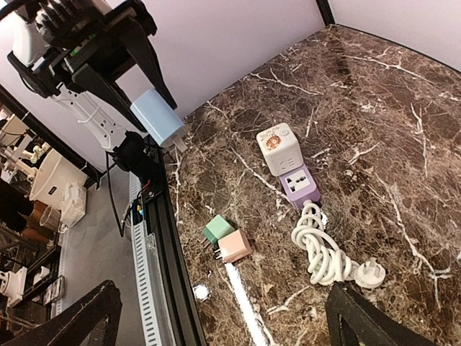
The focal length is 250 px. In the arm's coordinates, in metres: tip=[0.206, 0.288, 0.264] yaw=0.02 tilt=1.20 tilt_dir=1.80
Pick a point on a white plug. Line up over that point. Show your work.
White plug: at (279, 145)
Spot straight below the gripper: (318, 325)
Gap right in the picture ≈ 0.003 m
Gap up in the picture ≈ 0.244 m
Picture right, in the arm's axes = (cos(yaw), sin(yaw)) = (cos(0.02), sin(0.02)) = (1.000, 0.020)
Picture up, in the arm's axes = (-sin(yaw), cos(yaw)) = (-0.020, 1.000)
Move = gap right × picture right + gap up × picture up = 0.003 × (1.000, 0.020) + 0.244 × (-0.020, 1.000) = (-0.002, 0.244) m
New position = tip + move = (0.206, 0.288) + (-0.002, 0.244) = (0.204, 0.532) m
Length of the move = √((-0.002)² + 0.244²) = 0.244 m
Already lined up (within 0.02 m)? 0.244 ≥ 0.02, so no
